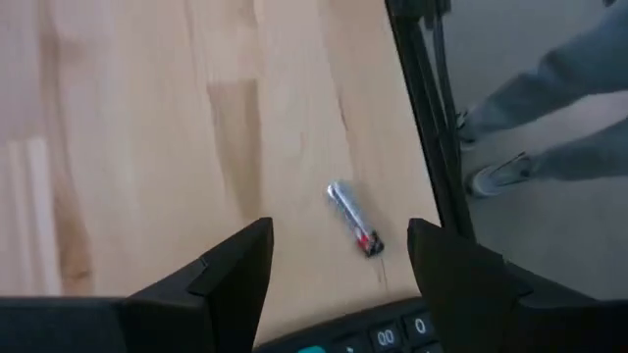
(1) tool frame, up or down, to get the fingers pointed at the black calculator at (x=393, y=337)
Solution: down
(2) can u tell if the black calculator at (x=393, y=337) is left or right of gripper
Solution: right
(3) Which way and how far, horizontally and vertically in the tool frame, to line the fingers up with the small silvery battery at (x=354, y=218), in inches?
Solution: 0.5 in right / 1.4 in down
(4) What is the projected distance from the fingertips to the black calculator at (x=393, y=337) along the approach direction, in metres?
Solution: 0.043 m
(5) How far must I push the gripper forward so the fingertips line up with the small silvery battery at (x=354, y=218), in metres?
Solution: 0.081 m
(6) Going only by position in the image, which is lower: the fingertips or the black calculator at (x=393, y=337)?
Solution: the black calculator at (x=393, y=337)
